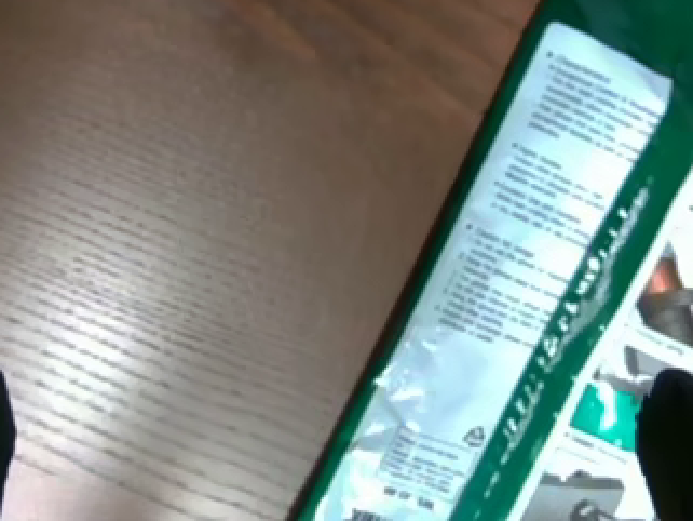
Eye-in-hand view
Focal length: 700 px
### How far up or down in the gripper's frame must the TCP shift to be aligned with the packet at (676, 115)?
The TCP, moving up or down in the gripper frame to center on the packet at (676, 115), needs to go 0.026 m down.

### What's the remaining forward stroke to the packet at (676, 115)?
The forward distance from the fingertips along the approach axis to the packet at (676, 115) is 0.166 m.

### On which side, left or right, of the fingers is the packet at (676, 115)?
Compared with the jaws, the packet at (676, 115) is off to the right.

